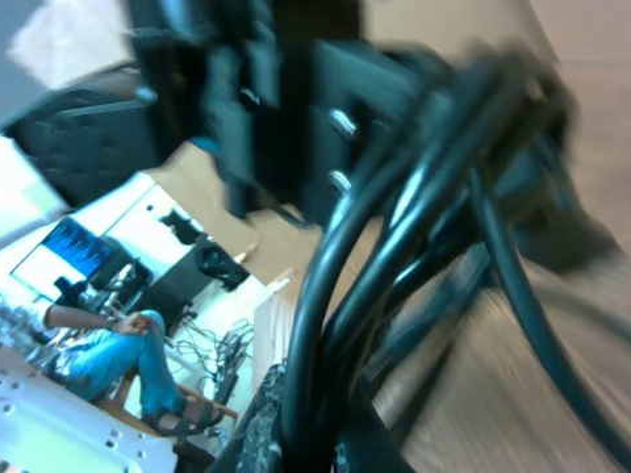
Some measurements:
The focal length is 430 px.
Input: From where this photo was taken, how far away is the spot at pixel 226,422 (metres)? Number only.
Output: 2.028
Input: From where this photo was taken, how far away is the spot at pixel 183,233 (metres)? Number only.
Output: 3.460
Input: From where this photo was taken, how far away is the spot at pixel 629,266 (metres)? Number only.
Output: 0.411
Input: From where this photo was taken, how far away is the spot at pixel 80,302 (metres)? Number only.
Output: 2.358
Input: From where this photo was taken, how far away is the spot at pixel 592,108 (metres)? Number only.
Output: 0.633
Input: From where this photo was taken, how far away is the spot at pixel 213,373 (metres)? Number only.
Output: 2.523
